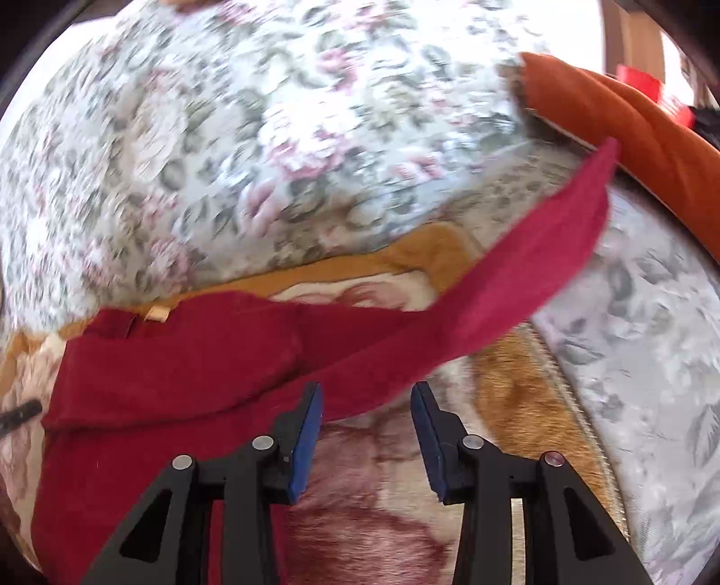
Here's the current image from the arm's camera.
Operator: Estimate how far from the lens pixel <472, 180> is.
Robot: Depth: 11.5 inches.
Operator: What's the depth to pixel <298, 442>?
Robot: The depth is 3.1 inches.
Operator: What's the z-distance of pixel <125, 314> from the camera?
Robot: Maybe 11.0 inches.
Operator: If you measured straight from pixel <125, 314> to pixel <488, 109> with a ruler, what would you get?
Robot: Roughly 22.0 inches.
